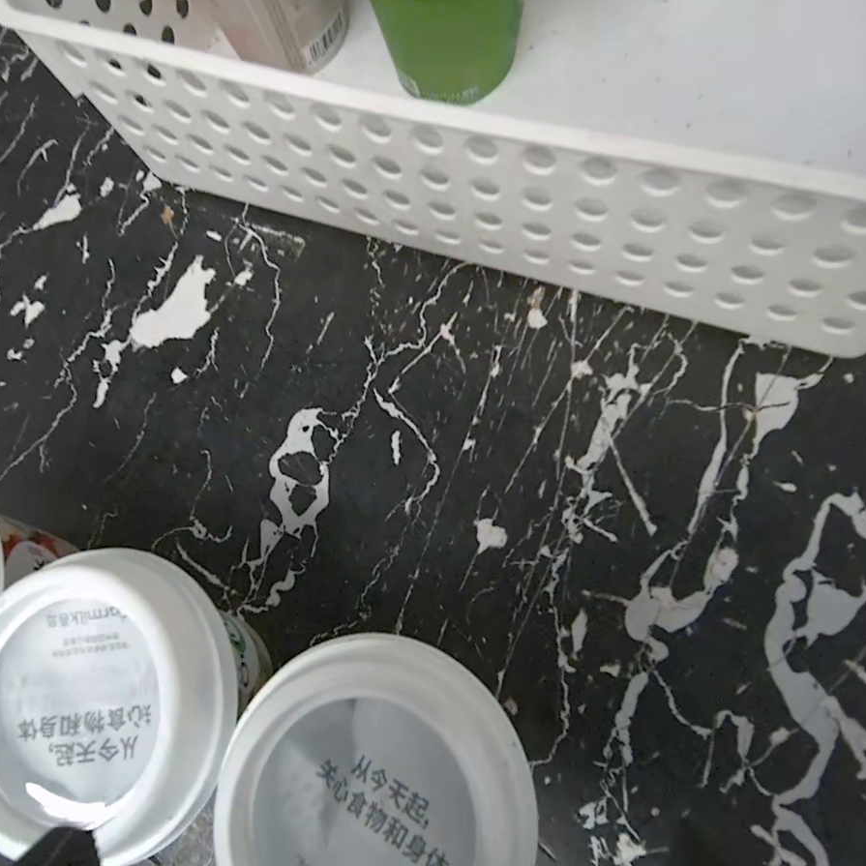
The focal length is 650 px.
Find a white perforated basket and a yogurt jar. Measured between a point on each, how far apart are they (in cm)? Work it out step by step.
White perforated basket: pixel (797, 130), depth ≈ 22.2 cm
Yogurt jar: pixel (378, 795), depth ≈ 14.7 cm
Offset across the image ≈ 22.8 cm
Depth offset = 22.2 − 14.7 = 7.5 cm
Distance = √(offset across the image² + depth offset²) = √(22.8² + 7.5²) = 24.0 cm
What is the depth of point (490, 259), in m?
0.223
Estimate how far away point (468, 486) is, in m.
0.223
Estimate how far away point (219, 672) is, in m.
0.155
